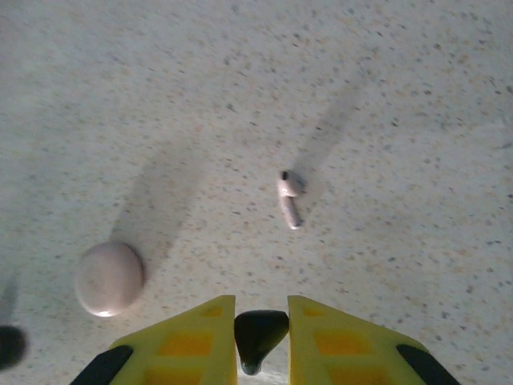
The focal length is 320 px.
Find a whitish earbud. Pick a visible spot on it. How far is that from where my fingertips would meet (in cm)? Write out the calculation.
Where the fingertips would meet: at (262, 312), depth ≈ 9.3 cm
Whitish earbud: at (289, 186), depth ≈ 17.0 cm
Forward = object depth - fingertip depth = 17.0 - 9.3 = 7.7 cm
Right of the fingertips ≈ 1.6 cm
Down from the fingertips ≈ -4.0 cm
Straight-line distance = sqrt(forward^2 + right^2 + down^2) = sqrt(7.7^2 + 1.6^2 + (-4.0)^2) = 8.8 cm
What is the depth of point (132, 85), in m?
0.233
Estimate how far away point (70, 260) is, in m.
0.242
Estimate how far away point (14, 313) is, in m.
0.259
